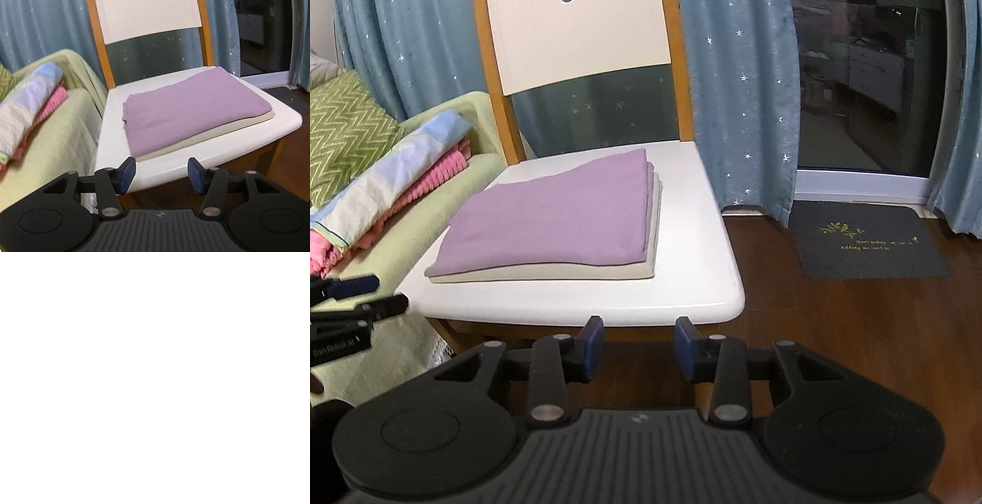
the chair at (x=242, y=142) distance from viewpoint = 24 centimeters
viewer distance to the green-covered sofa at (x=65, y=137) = 44 centimeters
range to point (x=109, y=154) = 28 centimeters
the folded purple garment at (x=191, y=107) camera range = 30 centimeters
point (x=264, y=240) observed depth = 4 centimeters
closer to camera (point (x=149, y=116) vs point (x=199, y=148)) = point (x=199, y=148)
